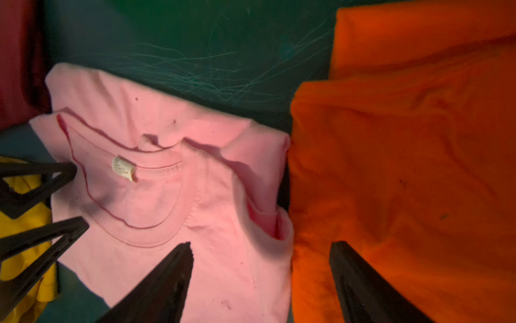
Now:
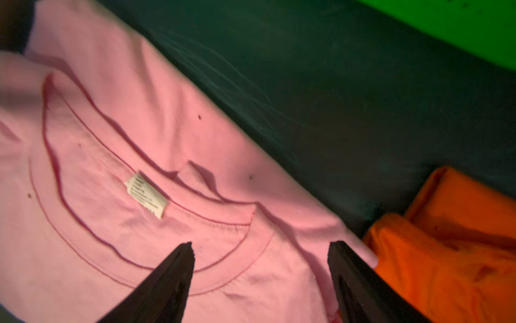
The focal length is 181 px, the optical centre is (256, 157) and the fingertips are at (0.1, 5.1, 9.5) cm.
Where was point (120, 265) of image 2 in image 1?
[128, 231]
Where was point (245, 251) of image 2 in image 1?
[187, 181]
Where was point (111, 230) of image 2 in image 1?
[118, 207]
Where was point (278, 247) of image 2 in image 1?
[204, 165]
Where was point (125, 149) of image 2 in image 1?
[107, 144]
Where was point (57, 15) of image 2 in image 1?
[55, 81]
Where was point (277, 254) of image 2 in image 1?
[207, 172]
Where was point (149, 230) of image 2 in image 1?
[132, 195]
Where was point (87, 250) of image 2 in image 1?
[110, 227]
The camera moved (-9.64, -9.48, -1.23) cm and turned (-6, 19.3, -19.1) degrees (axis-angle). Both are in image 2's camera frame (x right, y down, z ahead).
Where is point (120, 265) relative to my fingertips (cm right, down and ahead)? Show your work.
In image 1: (128, 231)
Lens distortion: small
With the camera's turn undone = (128, 231) rotated by (6, -19.3, 19.1) degrees = (-15, 161)
Shift in x = -15 - 120 = -135 px
Pixels from centre = -15 - 256 = -271 px
Depth = (focal length · move right - pixels from centre · move ahead) / shift = (181 · (-9.64) - (-271) · (-1.23)) / (-135) = (-1744.84 - 333.33) / (-135) = -2078.17 / (-135) = 15.4 cm
Right of the camera ≈ -11.7 cm
Down from the camera ≈ 8.6 cm
Offset = (right, down, depth) - fingertips = (-11.7, 8.6, 15.4) - (0.1, 5.1, 9.5) = (-11.8, 3.5, 5.9) cm
Between the fingers? no
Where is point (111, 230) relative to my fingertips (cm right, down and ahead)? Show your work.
In image 1: (118, 207)
Lens distortion: small
With the camera's turn undone = (118, 207) rotated by (6, -19.3, 19.1) degrees = (-26, 124)
Shift in x = -26 - 111 = -137 px
Pixels from centre = -26 - 256 = -282 px
Depth = (focal length · move right - pixels from centre · move ahead) / shift = (181 · (-9.64) - (-282) · (-1.23)) / (-137) = (-1744.84 - 346.86) / (-137) = -2091.7 / (-137) = 15.3 cm
Right of the camera ≈ -12.3 cm
Down from the camera ≈ 5.8 cm
Offset = (right, down, depth) - fingertips = (-12.3, 5.8, 15.3) - (0.1, 5.1, 9.5) = (-12.4, 0.7, 5.8) cm
Between the fingers? no
